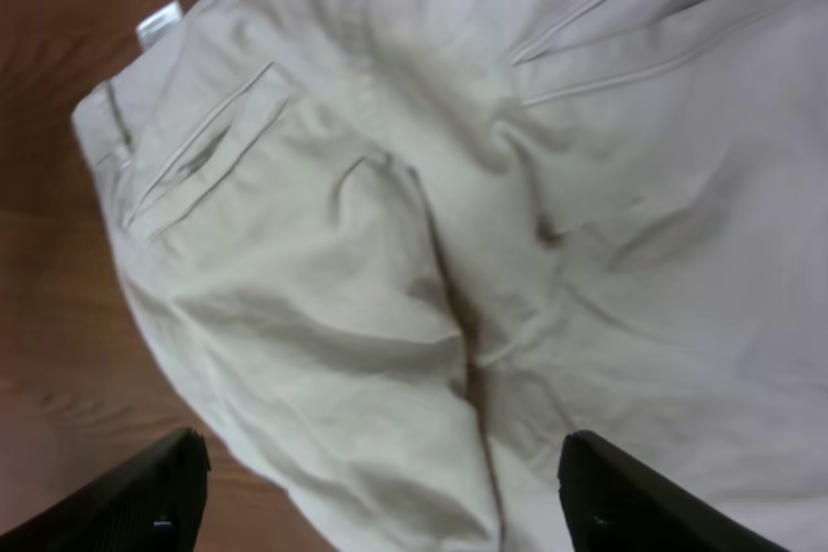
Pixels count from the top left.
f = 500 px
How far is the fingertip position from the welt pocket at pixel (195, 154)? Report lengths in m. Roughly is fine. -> 0.29
